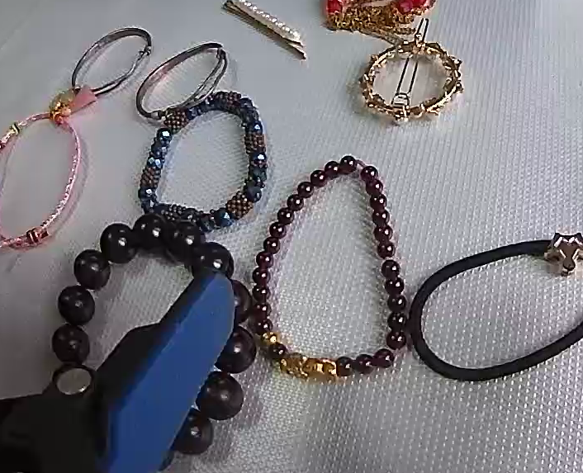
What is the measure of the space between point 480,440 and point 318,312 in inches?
2.41

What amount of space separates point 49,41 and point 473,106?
273 mm

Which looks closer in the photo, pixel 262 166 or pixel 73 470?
pixel 73 470

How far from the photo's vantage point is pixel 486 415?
12.7 centimetres

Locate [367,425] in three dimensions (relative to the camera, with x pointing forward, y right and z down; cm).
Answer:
(13.7, 1.8, 5.4)

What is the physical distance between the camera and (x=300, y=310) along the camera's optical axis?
159 millimetres

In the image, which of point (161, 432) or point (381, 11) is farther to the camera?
point (381, 11)

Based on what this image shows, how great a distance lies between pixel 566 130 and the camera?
0.15m

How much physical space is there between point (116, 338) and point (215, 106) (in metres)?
0.10

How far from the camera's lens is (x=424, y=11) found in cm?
20.2

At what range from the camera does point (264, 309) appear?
160 mm

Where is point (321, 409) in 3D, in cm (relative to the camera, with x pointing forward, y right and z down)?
(14.3, 0.6, 5.1)

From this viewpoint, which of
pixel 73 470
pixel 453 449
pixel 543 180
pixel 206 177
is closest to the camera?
pixel 73 470

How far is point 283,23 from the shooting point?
22.6cm

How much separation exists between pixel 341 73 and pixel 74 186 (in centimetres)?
13.1

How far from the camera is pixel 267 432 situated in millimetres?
145

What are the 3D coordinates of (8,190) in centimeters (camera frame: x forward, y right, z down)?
(23.5, -14.9, -1.5)

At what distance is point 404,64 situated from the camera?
0.19m

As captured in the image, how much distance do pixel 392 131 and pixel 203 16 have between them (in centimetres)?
13.4

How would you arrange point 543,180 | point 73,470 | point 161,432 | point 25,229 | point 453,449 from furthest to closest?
1. point 25,229
2. point 543,180
3. point 453,449
4. point 161,432
5. point 73,470

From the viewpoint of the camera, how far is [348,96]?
193mm

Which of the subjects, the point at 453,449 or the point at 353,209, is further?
the point at 353,209

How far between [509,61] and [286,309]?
0.13 metres
